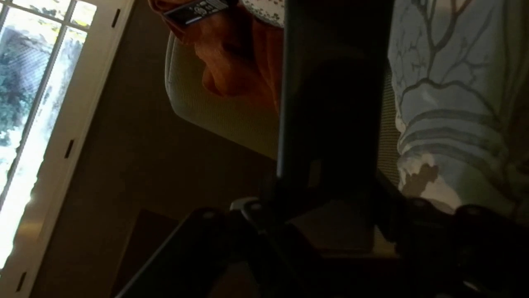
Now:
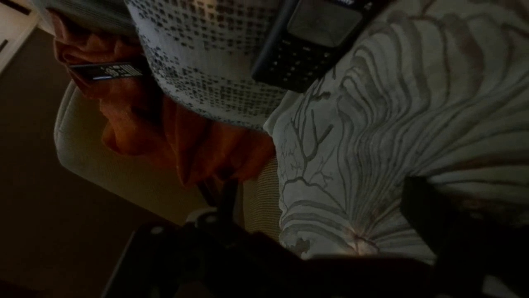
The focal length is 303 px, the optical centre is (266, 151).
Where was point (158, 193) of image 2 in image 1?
[261, 132]
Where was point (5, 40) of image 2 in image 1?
[118, 10]
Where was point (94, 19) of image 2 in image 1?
out of view
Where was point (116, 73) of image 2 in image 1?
[204, 11]
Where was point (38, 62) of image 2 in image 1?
[145, 24]
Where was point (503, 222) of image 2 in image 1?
on the gripper
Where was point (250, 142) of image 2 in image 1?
hidden
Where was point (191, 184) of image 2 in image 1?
hidden
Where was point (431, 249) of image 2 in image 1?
on the gripper
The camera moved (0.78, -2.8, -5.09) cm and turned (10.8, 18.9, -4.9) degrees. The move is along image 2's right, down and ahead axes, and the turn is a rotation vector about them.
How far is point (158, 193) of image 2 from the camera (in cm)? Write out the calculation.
Match in image 1: (261, 132)
Lens distortion: small
With the camera's turn undone = (261, 132) rotated by (-10.8, -18.9, 4.9) degrees = (155, 186)
Shift in y = 186 - 193 = -7 px, too small to triangulate
Depth by eye ≈ 97.3 cm
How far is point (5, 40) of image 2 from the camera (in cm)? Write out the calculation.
Match in image 1: (118, 10)
Lens distortion: small
With the camera's turn undone = (118, 10) rotated by (-10.8, -18.9, 4.9) degrees = (-1, 32)
Shift in y = 32 - 40 = -8 px, too small to triangulate
Depth by eye ≈ 153.0 cm
